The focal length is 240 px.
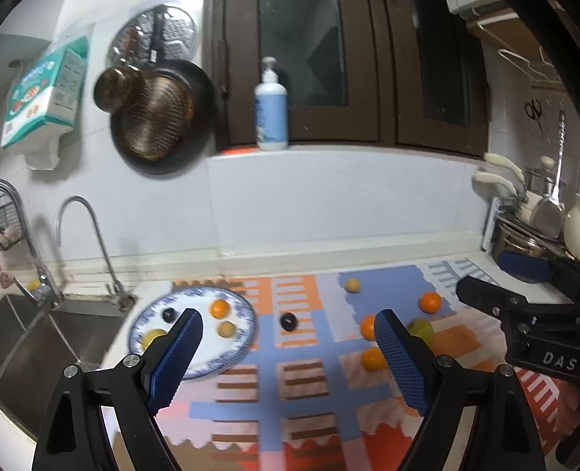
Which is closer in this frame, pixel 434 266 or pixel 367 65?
pixel 367 65

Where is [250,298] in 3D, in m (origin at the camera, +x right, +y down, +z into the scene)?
(-0.072, 0.116, 0.431)

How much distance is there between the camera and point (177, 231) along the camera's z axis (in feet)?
1.55

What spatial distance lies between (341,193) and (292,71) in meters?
0.29

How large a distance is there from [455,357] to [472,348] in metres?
0.04

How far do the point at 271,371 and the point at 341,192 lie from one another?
35.2cm

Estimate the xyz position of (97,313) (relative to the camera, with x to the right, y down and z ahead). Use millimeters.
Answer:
(-430, 168, 391)

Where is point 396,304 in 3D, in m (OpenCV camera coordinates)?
(0.192, 0.123, 0.394)

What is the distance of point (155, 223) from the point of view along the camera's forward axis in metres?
0.46

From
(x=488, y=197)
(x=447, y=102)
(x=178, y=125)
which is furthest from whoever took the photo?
(x=488, y=197)

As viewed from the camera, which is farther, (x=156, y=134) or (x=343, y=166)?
(x=343, y=166)

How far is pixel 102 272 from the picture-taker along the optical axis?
46.9cm

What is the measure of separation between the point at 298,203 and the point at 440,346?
367 mm

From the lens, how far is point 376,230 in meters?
0.52

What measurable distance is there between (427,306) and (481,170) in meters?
0.42

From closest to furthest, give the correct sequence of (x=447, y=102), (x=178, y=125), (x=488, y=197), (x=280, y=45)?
1. (x=178, y=125)
2. (x=280, y=45)
3. (x=447, y=102)
4. (x=488, y=197)

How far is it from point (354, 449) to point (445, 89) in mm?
763

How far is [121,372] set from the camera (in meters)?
0.06

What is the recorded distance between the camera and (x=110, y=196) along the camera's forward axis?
1.376ft

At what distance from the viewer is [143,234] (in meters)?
0.46

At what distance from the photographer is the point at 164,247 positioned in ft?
1.58

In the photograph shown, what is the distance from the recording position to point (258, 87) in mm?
435

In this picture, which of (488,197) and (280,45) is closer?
(280,45)
